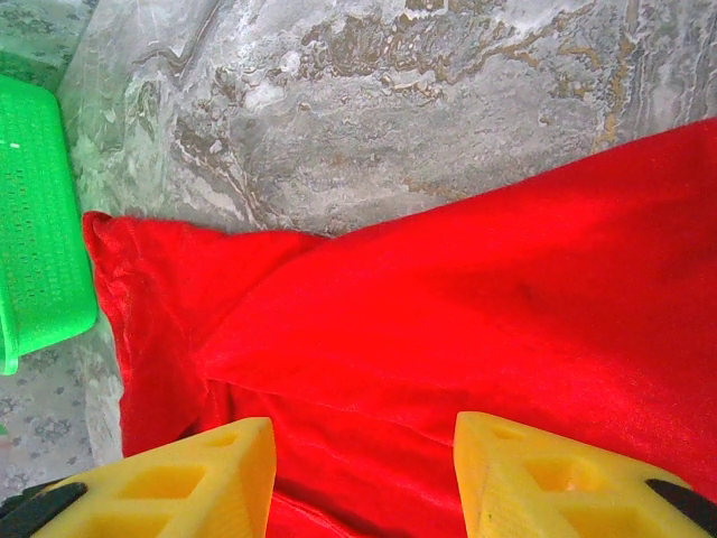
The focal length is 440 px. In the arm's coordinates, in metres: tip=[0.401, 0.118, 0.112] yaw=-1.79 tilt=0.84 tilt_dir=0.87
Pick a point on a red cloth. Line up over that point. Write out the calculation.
Red cloth: pixel (549, 302)
Spot straight below the gripper: (537, 349)
Error right in the image ≈ 0.003 m
Error up in the image ≈ 0.017 m
Image right, in the arm's axes = (cos(yaw), sin(yaw)) = (cos(-1.79), sin(-1.79)) = (-0.217, -0.976)
Image up, in the arm's axes = (-sin(yaw), cos(yaw)) = (0.976, -0.217)
Move = error right × image right + error up × image up = 0.003 × (-0.217, -0.976) + 0.017 × (0.976, -0.217) = (0.016, -0.007) m
Target = tip + move = (0.401, 0.118) + (0.016, -0.007) = (0.417, 0.111) m
Length of the move = √(0.016² + (-0.007)²) = 0.017 m
Lined up before moving (within 0.02 m)? 0.017 < 0.02, so yes
